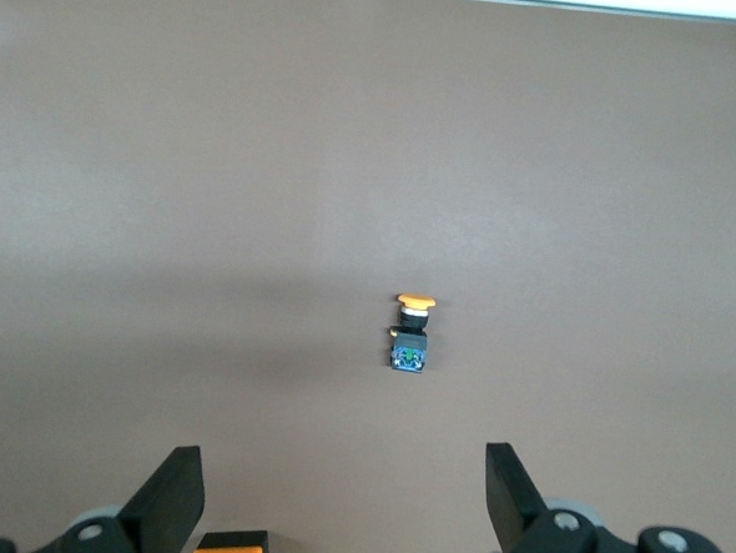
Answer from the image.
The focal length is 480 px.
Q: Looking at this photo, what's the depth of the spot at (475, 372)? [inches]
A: about 20.6 inches
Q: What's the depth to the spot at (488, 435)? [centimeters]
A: about 52.6 centimeters
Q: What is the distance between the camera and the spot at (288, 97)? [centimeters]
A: about 51.2 centimeters
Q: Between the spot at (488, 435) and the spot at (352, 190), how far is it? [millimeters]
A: about 305 millimeters
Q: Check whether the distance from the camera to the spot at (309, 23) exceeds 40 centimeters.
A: yes
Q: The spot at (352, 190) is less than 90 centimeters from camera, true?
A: yes
